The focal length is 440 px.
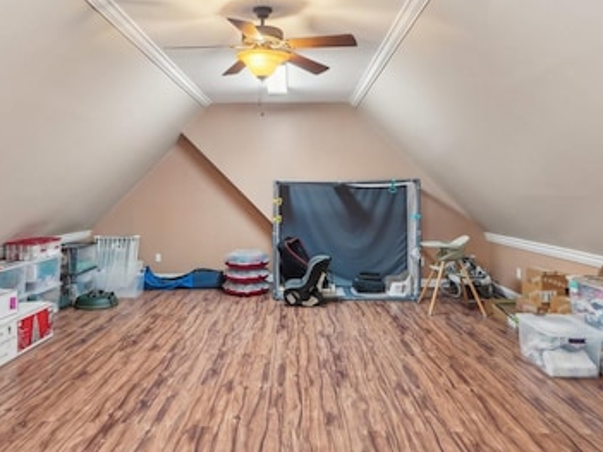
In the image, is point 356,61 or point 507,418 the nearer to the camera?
point 507,418

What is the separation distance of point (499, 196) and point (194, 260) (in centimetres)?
419

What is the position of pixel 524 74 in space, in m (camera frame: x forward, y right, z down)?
(2.65, 1.32, -0.92)

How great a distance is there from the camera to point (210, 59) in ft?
13.2

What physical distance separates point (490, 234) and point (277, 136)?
3.18m

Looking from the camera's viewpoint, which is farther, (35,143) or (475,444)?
(35,143)

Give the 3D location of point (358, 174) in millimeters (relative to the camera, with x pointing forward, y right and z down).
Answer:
(6311, 779, -767)

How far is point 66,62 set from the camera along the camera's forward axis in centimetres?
291

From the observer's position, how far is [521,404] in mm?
3086

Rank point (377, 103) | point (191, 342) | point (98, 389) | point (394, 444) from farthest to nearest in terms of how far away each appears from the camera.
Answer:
1. point (377, 103)
2. point (191, 342)
3. point (98, 389)
4. point (394, 444)

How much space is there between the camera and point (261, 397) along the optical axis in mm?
3084

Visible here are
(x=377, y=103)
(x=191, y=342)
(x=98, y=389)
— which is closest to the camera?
(x=98, y=389)

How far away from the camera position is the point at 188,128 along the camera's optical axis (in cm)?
600

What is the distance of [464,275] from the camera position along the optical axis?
533cm

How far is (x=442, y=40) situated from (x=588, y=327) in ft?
8.20

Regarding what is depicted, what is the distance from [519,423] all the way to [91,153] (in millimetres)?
4236

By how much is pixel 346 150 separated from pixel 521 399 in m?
3.91

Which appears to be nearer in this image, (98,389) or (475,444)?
(475,444)

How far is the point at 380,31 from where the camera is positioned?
3421mm

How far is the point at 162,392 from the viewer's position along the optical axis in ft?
10.2

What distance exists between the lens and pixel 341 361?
378cm

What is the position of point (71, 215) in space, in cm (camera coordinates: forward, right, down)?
(535, -293, -15)

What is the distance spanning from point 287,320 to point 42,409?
2.58 meters
